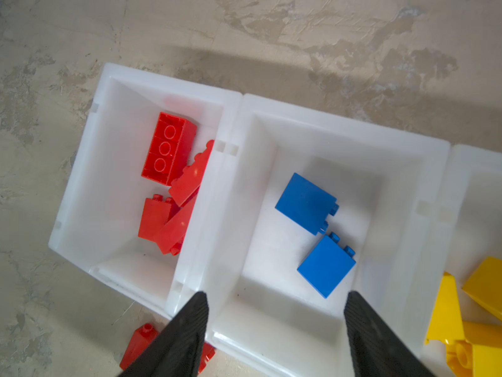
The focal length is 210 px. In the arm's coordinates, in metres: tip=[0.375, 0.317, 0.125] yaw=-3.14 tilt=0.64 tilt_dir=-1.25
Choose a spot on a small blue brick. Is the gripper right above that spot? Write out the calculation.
Small blue brick: at (325, 267)
Spot straight below the gripper: (298, 263)
Offset right in the image ≈ 0.022 m
Offset up in the image ≈ -0.002 m
Image right, in the arm's axes = (cos(yaw), sin(yaw)) = (cos(-3.14), sin(-3.14)) = (-1.000, -0.002)
Image up, in the arm's axes = (-sin(yaw), cos(yaw)) = (0.002, -1.000)
Move = offset right × image right + offset up × image up = 0.022 × (-1.000, -0.002) + (-0.002) × (0.002, -1.000) = (-0.022, 0.002) m
New position = tip + move = (0.375, 0.317) + (-0.022, 0.002) = (0.353, 0.319) m
Length of the move = √((-0.022)² + 0.002²) = 0.022 m
Lined up (within 0.02 m)? 0.022 ≥ 0.02, so no
